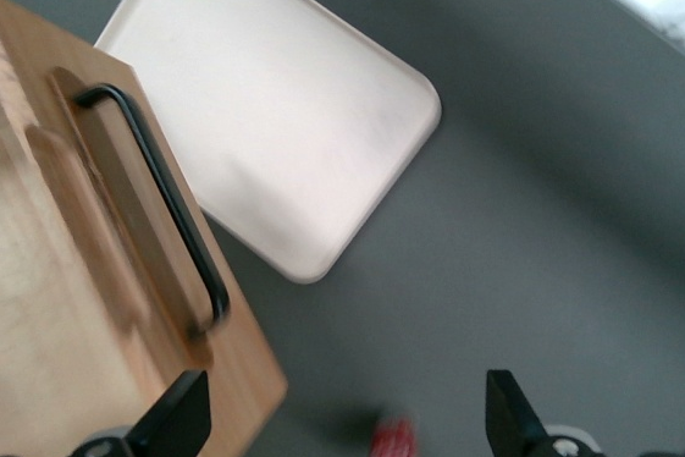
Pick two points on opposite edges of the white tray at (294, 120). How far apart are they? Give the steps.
Actual size: about 38.6 cm
Edge pixels: (122, 1), (381, 196)
Size in pixels = sqrt((381 - 122)^2 + (196 - 1)^2) = 324 px
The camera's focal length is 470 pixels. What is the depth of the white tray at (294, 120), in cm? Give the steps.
Depth = focal length * actual size / size in pixels = 470 * 38.6 / 324 = 56.0 cm
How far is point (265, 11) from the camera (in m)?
0.54
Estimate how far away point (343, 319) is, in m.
0.55
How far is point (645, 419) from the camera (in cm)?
52.1
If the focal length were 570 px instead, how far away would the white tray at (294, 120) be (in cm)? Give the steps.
Depth = focal length * actual size / size in pixels = 570 * 38.6 / 324 = 67.9 cm
